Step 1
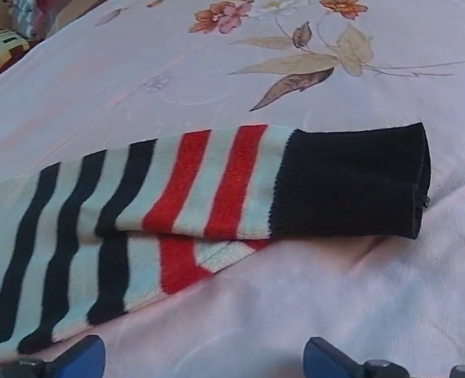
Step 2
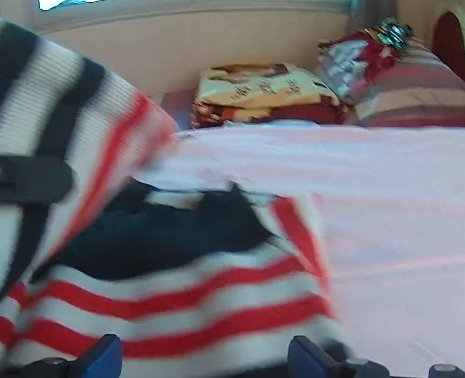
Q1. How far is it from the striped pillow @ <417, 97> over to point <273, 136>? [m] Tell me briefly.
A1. 0.865 m or so.

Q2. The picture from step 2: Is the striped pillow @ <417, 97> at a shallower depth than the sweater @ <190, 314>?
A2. Nope

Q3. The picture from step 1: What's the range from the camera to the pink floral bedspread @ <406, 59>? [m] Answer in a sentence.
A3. That's 0.255 m.

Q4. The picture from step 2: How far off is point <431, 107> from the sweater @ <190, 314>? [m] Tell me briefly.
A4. Around 1.173 m.

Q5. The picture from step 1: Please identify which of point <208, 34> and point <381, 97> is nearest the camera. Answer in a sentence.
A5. The nearer one is point <381, 97>.

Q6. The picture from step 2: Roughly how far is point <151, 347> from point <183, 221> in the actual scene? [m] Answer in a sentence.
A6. That's roughly 0.132 m.

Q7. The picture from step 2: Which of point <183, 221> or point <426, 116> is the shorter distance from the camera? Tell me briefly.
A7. Closer: point <183, 221>

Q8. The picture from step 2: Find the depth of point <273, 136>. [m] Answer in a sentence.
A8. I'd say 0.494 m.

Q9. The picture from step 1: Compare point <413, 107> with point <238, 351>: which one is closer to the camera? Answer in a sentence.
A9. Point <238, 351> is nearer the lens.

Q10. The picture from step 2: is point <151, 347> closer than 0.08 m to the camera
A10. Nope

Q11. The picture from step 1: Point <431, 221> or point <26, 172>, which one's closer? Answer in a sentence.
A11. Pretty sure it's point <431, 221>.

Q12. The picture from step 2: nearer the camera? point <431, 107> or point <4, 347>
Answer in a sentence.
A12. Pretty sure it's point <4, 347>.

